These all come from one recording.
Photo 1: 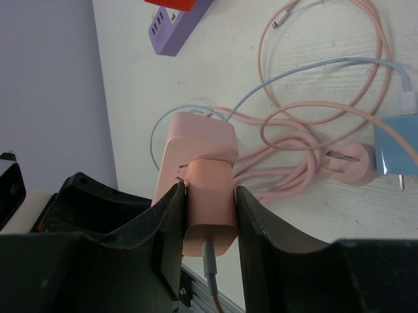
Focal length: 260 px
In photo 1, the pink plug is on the right.
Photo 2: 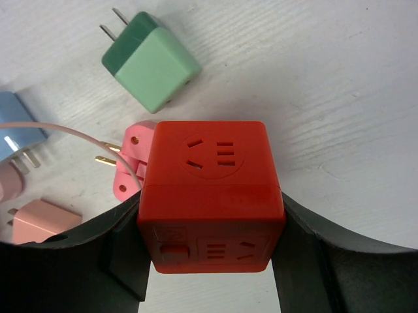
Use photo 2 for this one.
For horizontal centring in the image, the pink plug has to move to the right.
